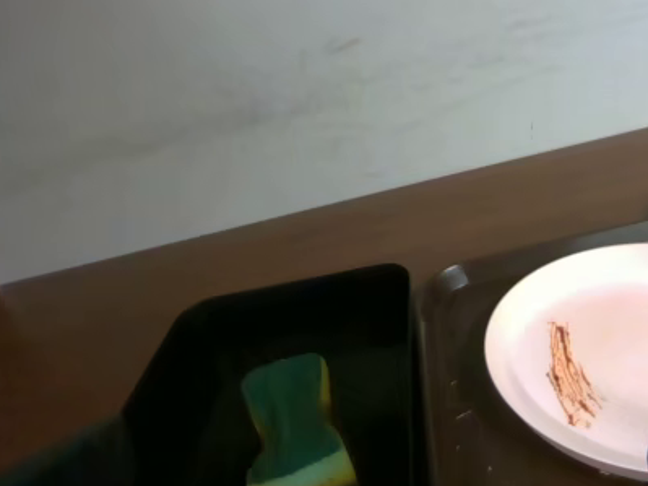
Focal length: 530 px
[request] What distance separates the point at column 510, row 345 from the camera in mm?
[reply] 323 mm.
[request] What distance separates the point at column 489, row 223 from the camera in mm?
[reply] 487 mm.
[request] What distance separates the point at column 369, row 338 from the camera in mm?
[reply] 393 mm.
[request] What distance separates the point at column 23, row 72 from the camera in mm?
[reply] 611 mm.
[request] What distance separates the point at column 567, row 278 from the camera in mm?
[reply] 354 mm.
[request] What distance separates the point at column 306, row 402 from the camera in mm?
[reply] 317 mm.
